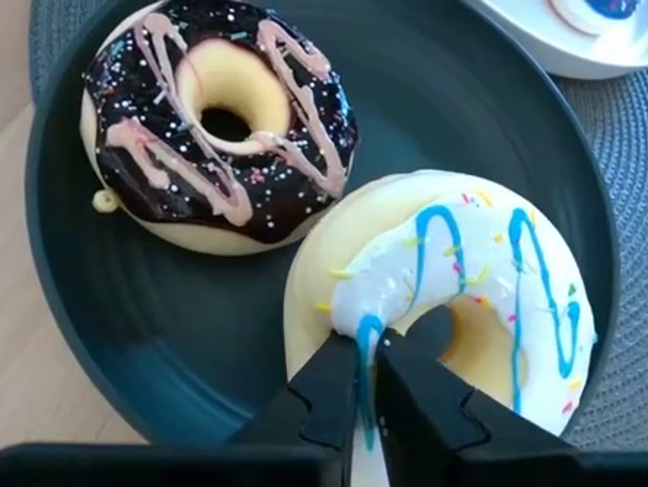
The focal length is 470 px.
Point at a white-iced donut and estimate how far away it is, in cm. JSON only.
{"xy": [434, 239], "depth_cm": 11.1}
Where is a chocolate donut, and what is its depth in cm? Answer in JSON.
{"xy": [201, 53], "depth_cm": 13.6}
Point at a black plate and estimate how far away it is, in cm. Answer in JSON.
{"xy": [169, 312], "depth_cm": 13.8}
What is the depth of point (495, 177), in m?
0.19
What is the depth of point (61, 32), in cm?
16.8
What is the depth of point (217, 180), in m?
0.13
